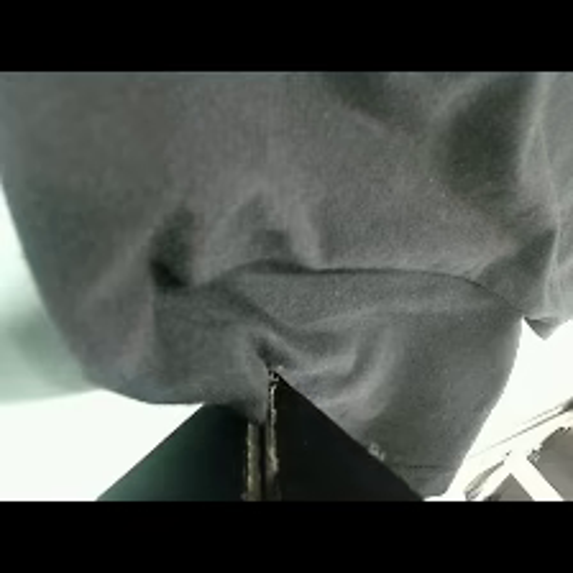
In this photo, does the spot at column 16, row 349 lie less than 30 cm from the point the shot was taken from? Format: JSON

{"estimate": true}

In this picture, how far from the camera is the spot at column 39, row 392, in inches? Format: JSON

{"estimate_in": 5.1}

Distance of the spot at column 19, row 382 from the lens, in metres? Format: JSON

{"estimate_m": 0.123}

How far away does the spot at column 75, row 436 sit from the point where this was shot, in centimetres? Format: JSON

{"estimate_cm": 14.5}

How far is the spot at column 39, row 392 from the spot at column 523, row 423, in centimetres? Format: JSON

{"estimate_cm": 38.6}

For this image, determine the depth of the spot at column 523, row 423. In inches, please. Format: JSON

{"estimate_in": 17.0}

